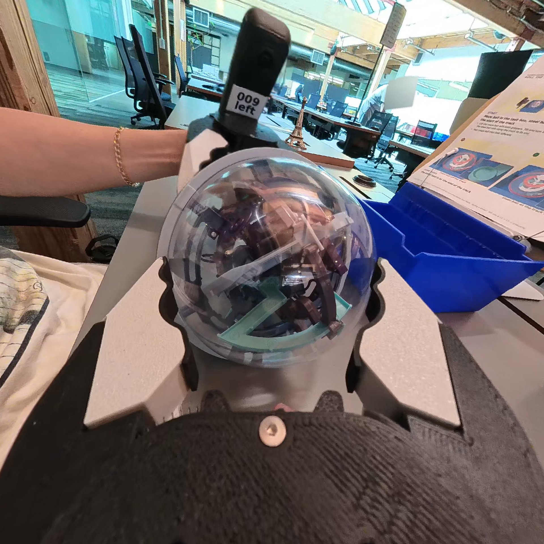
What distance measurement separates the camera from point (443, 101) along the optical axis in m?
4.464

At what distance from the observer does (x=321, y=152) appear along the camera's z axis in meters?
0.992

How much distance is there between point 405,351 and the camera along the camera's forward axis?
72 millimetres

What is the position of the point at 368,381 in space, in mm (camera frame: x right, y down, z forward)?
(28, 32, 67)

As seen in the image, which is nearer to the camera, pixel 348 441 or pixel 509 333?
pixel 348 441

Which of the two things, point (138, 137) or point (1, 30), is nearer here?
point (138, 137)

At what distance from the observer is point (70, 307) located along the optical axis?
24.5 centimetres

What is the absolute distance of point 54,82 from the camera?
3811mm

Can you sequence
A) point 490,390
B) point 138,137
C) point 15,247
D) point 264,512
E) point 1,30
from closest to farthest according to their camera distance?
point 264,512, point 490,390, point 138,137, point 1,30, point 15,247

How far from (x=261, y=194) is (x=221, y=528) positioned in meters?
0.124

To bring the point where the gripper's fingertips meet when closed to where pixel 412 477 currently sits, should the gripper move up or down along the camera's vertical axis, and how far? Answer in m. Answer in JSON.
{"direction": "down", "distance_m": 0.053}

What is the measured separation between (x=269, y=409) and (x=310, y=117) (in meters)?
4.654

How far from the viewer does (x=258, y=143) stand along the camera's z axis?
237 millimetres

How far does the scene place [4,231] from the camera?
1220 millimetres

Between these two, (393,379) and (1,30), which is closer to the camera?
(393,379)

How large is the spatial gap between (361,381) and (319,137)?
474.2 cm

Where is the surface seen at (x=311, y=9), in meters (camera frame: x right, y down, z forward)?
(0.783, -5.199, 4.520)

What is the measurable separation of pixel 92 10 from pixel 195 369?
6.823m

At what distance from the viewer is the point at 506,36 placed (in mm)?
4775

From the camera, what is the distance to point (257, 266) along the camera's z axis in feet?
0.379

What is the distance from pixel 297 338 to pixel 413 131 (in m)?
5.659

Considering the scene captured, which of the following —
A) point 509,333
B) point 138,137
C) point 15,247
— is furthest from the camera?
point 15,247

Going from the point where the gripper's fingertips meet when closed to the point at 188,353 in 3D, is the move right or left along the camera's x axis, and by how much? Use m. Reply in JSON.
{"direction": "left", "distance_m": 0.026}

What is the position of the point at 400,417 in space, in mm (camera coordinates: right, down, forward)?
(33, 37, 59)

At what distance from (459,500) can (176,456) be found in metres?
0.053

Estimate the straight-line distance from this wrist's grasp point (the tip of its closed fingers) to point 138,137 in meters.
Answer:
0.254

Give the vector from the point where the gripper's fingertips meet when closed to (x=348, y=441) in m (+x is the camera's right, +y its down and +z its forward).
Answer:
(0.016, 0.050, -0.105)
